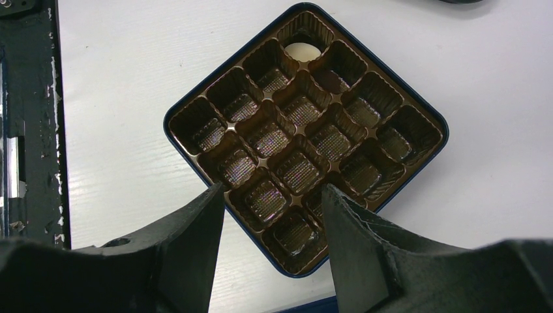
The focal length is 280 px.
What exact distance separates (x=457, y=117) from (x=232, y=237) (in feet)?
0.846

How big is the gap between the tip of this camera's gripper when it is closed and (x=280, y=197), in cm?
13.2

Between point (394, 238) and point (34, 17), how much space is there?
0.472 m

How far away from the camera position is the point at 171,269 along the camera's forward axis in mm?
74

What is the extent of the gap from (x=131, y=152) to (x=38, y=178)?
108mm

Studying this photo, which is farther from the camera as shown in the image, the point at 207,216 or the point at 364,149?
the point at 364,149

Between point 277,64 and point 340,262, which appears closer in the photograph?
point 340,262

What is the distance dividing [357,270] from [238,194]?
0.607 feet

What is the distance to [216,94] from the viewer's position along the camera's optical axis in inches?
10.73

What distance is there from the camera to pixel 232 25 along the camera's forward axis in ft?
1.073

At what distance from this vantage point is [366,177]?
276 millimetres

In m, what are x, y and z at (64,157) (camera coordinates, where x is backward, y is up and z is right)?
(-0.310, 0.000, -0.234)

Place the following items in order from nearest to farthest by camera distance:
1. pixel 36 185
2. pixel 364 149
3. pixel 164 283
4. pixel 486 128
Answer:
pixel 164 283 → pixel 364 149 → pixel 486 128 → pixel 36 185

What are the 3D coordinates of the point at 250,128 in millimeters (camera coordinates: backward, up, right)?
(-278, 28, -24)

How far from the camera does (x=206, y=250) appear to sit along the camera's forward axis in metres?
0.110

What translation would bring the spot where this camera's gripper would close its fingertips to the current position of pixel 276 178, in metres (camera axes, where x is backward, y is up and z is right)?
(-0.097, -0.002, 0.003)

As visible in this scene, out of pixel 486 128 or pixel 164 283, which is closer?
pixel 164 283

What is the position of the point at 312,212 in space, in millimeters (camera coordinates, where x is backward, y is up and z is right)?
(-271, -52, 36)

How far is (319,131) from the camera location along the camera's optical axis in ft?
0.939

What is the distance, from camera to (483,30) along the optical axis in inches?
11.91

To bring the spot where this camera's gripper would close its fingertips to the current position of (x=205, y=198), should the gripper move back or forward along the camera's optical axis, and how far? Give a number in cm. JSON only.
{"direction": "back", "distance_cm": 3.1}

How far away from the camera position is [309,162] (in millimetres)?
283

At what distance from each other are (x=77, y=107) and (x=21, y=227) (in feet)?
0.462

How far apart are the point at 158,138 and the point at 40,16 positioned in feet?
0.754

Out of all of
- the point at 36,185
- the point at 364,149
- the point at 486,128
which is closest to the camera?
the point at 364,149

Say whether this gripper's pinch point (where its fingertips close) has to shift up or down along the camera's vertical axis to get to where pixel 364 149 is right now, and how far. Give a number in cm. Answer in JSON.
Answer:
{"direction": "up", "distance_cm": 2.5}

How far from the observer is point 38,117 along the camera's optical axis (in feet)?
1.054
